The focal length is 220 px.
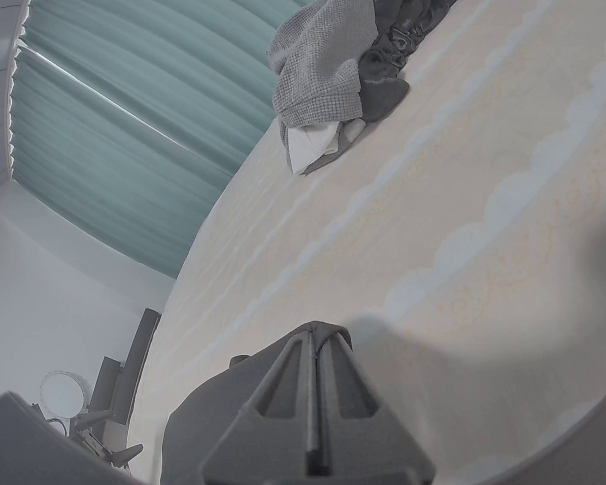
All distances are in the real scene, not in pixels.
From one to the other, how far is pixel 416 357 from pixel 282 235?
0.571 feet

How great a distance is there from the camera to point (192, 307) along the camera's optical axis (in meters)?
0.462

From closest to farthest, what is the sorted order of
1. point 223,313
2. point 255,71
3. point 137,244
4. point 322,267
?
1. point 322,267
2. point 223,313
3. point 255,71
4. point 137,244

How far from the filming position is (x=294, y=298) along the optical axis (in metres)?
0.159

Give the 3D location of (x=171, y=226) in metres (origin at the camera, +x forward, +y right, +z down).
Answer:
(1.913, -1.244, -0.129)

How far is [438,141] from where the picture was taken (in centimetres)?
10.7

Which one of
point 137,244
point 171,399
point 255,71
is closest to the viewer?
point 171,399

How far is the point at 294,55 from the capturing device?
0.508 feet

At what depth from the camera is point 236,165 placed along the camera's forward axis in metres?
1.526

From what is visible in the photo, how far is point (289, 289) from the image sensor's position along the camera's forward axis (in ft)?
0.562

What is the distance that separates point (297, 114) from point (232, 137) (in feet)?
4.692

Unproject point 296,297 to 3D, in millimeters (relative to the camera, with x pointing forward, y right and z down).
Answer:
(157, -4, 39)

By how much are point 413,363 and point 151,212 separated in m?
2.261

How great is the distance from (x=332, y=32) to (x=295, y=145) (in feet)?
0.397

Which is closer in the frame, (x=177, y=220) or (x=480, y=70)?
(x=480, y=70)

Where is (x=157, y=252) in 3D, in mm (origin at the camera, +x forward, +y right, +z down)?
(2141, -1570, 136)

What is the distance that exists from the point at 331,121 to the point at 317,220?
3.28 inches

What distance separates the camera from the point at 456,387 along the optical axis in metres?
0.058

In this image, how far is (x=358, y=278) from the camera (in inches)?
4.66

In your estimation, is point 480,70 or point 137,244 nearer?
point 480,70

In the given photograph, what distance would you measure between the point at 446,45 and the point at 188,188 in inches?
73.68

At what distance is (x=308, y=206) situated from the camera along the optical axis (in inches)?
8.27

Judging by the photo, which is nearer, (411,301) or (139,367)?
(411,301)
